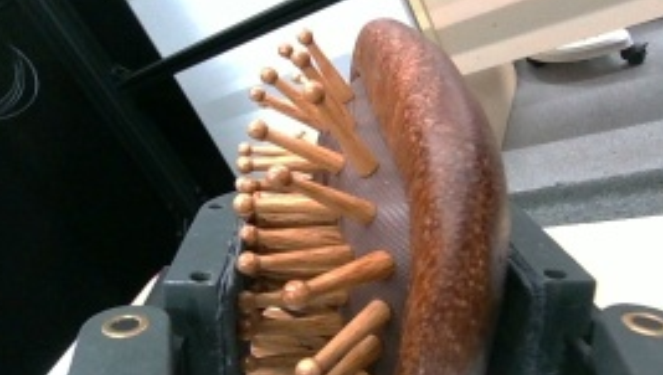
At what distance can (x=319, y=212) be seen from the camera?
10.1 cm

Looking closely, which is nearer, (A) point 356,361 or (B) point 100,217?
(A) point 356,361

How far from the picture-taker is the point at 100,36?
1.333 m

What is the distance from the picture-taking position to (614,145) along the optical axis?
139.2 centimetres

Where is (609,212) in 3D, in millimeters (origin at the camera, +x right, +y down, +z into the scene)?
(615, 56, 1216)

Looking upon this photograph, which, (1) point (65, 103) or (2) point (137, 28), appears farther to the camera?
(1) point (65, 103)

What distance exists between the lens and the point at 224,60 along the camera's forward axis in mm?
1569

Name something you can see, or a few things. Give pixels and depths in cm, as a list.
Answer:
- hairbrush (393, 276): 8.5 cm

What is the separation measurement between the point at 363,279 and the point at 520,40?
4.335 feet

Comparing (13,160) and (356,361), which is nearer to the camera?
(356,361)

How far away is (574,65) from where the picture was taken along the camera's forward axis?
1797 mm

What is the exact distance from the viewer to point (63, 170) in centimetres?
138.5

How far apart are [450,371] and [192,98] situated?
1.709m

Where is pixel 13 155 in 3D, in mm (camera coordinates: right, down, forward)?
(-789, -80, 1302)

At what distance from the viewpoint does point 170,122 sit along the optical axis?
1425 millimetres

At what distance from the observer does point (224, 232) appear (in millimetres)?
107

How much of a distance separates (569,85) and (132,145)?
1.321m

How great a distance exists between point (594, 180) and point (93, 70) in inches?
49.51
